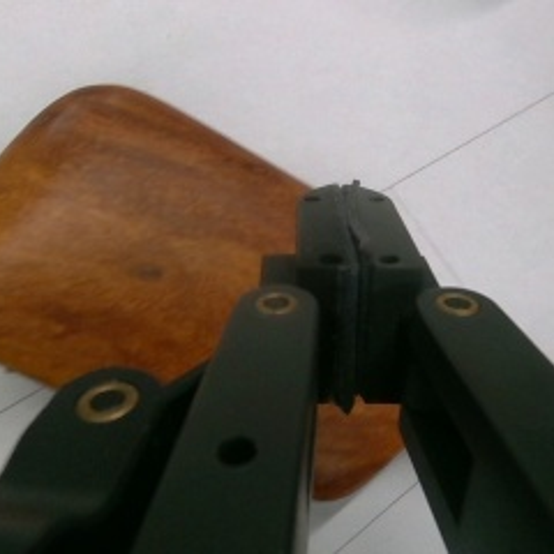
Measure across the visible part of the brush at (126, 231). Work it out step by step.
True size ≈ 7.9 cm
Opposite edges: (34, 379), (196, 120)
Size in pixels = sqrt((196 - 34)^2 + (379 - 120)^2) = 305 px
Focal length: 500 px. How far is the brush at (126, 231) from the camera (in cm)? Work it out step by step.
Distance = focal length * true size / size in pixels = 500 * 7.9 / 305 = 13.0 cm
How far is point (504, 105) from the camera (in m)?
0.224
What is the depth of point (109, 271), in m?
0.120
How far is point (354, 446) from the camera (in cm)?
13.3
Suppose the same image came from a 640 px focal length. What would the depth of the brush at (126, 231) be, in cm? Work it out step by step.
Distance = focal length * true size / size in pixels = 640 * 7.9 / 305 = 16.6 cm
